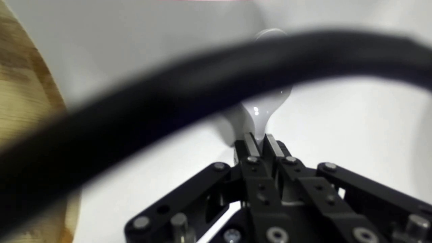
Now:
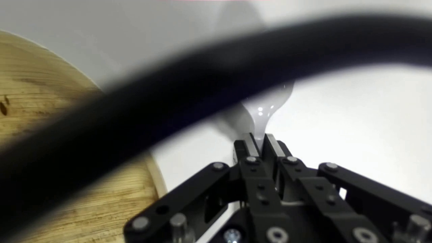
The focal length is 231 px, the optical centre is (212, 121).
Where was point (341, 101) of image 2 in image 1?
[289, 114]
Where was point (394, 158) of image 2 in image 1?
hidden
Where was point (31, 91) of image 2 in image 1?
out of view
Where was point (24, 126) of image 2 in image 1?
out of view
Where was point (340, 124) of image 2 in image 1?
[284, 137]
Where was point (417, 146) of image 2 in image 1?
hidden
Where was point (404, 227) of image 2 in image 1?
on the gripper
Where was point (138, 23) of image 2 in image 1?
out of view
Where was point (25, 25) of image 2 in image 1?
out of view
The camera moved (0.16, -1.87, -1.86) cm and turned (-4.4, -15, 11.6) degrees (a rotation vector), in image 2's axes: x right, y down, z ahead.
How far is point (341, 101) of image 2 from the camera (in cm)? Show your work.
In image 1: (289, 114)
Lens distortion: small
Corrected for the turn = (289, 114) rotated by (4.4, 15, -11.6) degrees = (360, 70)
Disparity in y = 70 - 101 = -31 px
Pixels from centre = 70 - 121 = -51 px
Depth = (focal length * move down - pixels from centre * move ahead) / disparity = (231 * (-1.87) - (-51) * (-1.86)) / (-31) = (-431.97 - 94.86) / (-31) = -526.83 / (-31) = 17.0 cm
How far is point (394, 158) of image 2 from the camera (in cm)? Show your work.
In image 1: hidden, so can't triangulate
Depth: about 18.1 cm
